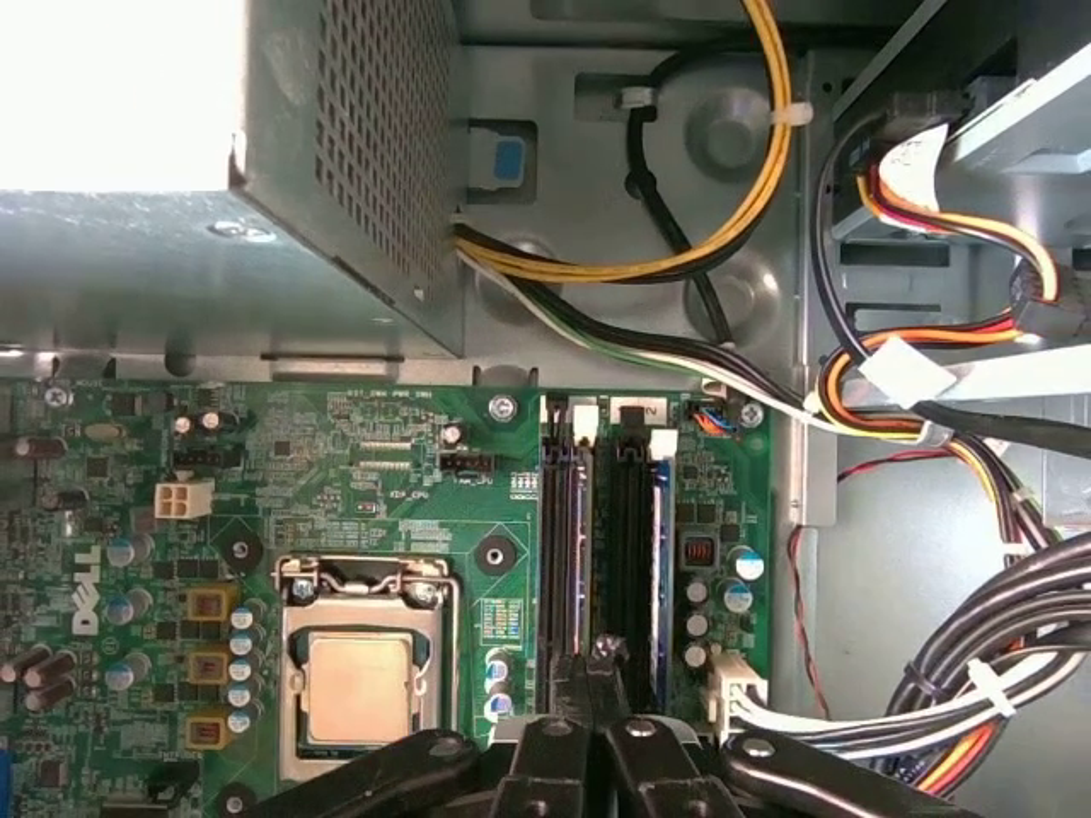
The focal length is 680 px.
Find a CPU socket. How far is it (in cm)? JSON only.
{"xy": [369, 634], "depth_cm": 19.3}
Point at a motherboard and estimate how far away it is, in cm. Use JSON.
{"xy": [266, 580], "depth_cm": 19.7}
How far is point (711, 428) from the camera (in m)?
0.20
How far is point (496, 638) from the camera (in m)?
0.20
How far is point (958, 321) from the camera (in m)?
0.20
